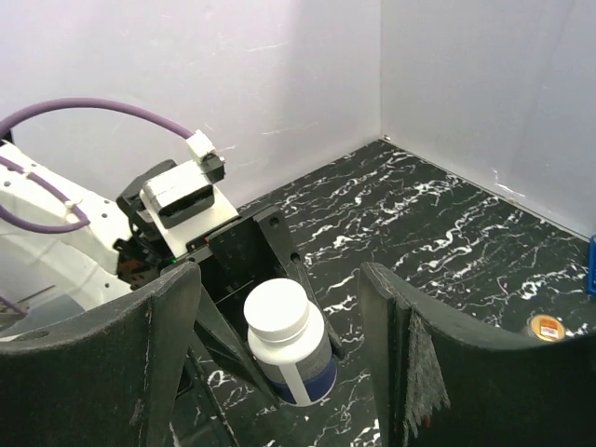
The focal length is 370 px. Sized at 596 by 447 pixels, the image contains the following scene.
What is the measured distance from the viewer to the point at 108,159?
71.3cm

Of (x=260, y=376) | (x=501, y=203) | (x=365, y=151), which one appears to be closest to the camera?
(x=260, y=376)

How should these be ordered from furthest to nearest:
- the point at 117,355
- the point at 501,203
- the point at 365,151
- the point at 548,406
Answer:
the point at 365,151 → the point at 501,203 → the point at 117,355 → the point at 548,406

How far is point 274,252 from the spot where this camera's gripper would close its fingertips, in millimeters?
133

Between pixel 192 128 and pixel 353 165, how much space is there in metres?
0.423

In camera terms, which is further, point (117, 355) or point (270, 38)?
point (270, 38)

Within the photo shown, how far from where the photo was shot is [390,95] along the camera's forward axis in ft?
3.237

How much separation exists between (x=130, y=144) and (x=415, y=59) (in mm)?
672

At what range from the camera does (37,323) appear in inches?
28.10

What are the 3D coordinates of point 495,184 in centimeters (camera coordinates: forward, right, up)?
(82.3, 44.6, 9.5)

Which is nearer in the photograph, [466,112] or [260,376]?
[260,376]

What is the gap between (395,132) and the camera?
3.403 ft

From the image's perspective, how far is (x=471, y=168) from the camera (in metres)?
0.864

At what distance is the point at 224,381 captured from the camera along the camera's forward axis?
1.869 feet

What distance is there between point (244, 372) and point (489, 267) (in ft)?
1.833

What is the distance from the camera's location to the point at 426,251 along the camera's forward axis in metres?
0.711

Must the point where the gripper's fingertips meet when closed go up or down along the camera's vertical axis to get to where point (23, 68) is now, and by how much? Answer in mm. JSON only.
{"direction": "up", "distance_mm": 267}

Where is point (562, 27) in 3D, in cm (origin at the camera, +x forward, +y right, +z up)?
(60.0, 43.6, 33.0)

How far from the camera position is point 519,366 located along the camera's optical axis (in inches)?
1.91

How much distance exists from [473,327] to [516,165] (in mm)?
828

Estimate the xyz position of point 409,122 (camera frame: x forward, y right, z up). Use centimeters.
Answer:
(97.5, 29.5, 27.9)

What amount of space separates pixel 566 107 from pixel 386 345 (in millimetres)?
744

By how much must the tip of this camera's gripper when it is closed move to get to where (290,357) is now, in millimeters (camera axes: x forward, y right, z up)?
(67, 3, -60)

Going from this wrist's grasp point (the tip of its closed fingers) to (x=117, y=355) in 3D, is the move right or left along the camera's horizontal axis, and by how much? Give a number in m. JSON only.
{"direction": "left", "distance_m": 0.031}

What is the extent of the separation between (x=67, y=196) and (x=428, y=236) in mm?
625

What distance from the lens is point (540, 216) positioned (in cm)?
74.1

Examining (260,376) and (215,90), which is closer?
(260,376)
